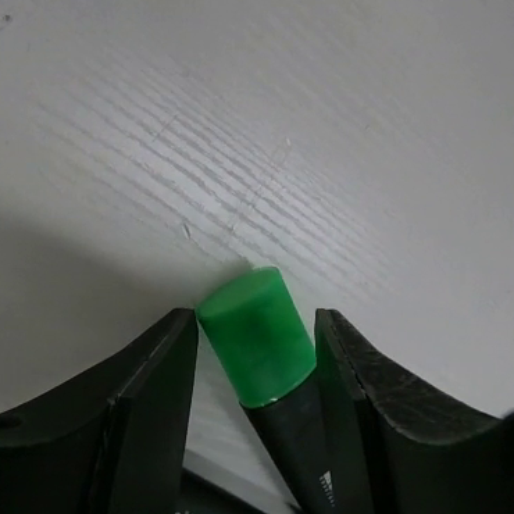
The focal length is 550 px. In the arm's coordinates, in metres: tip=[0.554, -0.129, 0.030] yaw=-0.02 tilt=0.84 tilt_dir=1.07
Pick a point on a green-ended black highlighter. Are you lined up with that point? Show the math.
Green-ended black highlighter: at (257, 334)
Spot straight below the gripper: (253, 318)
Gap right in the image ≈ 0.000 m
Gap up in the image ≈ -0.003 m
Image right, in the arm's axes = (cos(yaw), sin(yaw)) = (cos(-0.02), sin(-0.02)) = (1.000, -0.020)
Image up, in the arm's axes = (-sin(yaw), cos(yaw)) = (0.020, 1.000)
Move = gap right × image right + gap up × image up = 0.000 × (1.000, -0.020) + (-0.003) × (0.020, 1.000) = (0.000, -0.003) m
New position = tip + move = (0.554, -0.129) + (0.000, -0.003) = (0.554, -0.132) m
Distance to move = √(0.000² + (-0.003)²) = 0.003 m
Lined up (within 0.02 m)? 0.003 < 0.02, so yes
